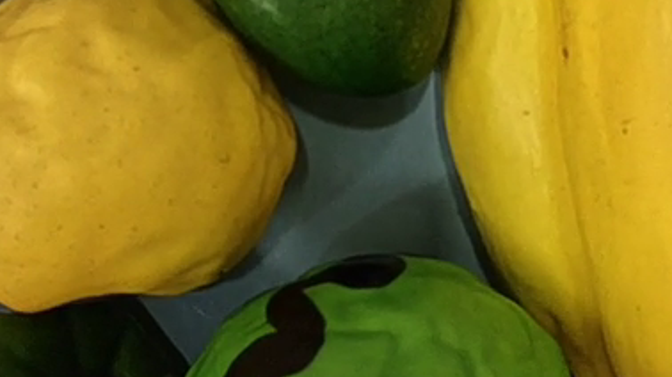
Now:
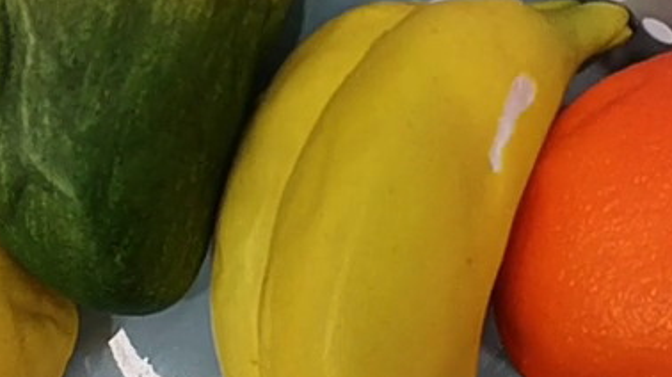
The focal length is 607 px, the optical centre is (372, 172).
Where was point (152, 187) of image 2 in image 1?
out of view
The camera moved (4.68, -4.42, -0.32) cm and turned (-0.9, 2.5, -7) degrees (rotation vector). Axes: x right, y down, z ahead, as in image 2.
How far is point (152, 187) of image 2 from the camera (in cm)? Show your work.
Match in image 1: out of view, so can't triangulate
Depth by eye: about 9.7 cm
